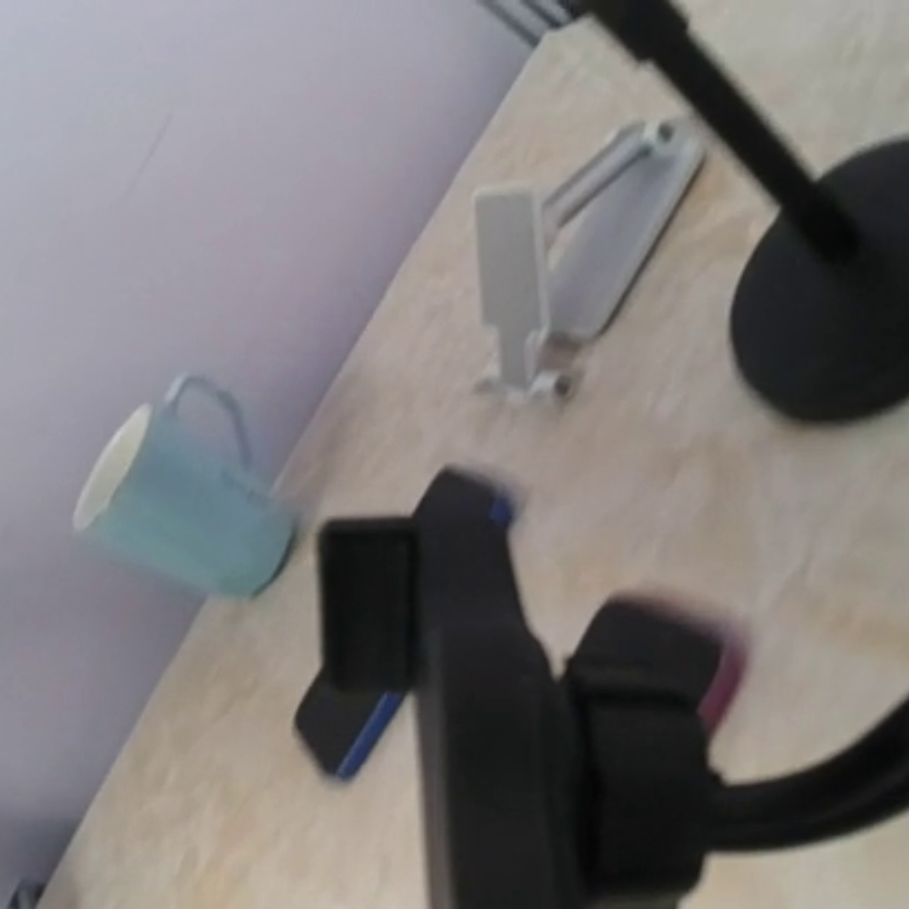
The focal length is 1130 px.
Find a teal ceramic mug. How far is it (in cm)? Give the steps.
Pixel: (181, 510)
Opposite edges: (112, 442), (293, 532)
Span in the image = sqrt((293 - 112)**2 + (532 - 442)**2) = 202 px
Actual span ~ 12.1 cm
Distance = focal length * actual span / span in the image = 1130 * 12.1 / 202 = 67.7 cm
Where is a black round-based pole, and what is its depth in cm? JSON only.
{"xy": [881, 272], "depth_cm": 34.4}
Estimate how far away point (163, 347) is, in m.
0.74
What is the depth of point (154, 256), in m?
0.73
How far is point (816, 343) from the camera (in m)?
0.36
